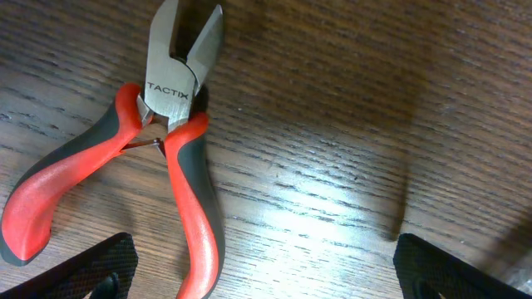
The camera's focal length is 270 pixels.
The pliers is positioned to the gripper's left.
